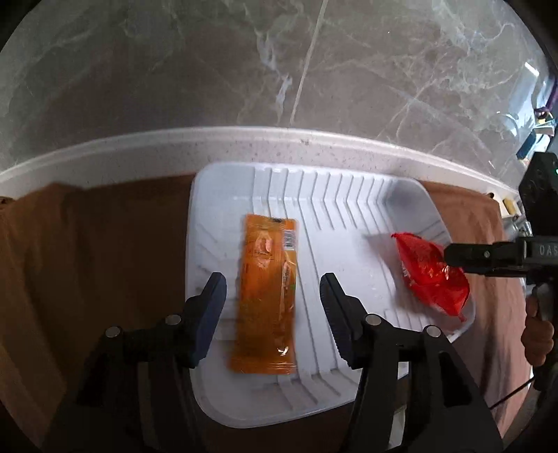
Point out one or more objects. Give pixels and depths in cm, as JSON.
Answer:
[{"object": "ribbed white tray", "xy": [348, 194], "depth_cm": 21.9}, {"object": "orange packet", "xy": [267, 296], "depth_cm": 14.4}]

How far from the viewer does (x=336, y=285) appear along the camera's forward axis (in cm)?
10.1

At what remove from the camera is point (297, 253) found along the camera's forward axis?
6.85 inches

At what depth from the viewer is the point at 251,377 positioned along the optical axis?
114 millimetres

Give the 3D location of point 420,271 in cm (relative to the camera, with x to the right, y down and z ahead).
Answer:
(13.1, 4.2, 15.7)

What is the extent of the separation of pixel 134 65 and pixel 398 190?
29.7 centimetres

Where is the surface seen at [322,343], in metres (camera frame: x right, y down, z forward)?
(0.036, 0.087, 0.138)

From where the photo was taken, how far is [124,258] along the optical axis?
0.14 meters

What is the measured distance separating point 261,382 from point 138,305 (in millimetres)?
101

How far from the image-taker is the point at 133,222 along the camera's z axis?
6.25 inches

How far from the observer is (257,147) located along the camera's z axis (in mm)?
177

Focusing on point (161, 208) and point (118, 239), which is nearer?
point (118, 239)

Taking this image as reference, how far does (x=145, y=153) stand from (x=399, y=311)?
26.6cm

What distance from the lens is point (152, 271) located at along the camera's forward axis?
14.3cm

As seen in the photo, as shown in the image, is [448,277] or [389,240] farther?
[389,240]

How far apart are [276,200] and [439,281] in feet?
0.57

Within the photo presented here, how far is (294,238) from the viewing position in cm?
17.8

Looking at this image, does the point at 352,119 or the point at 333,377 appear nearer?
the point at 333,377
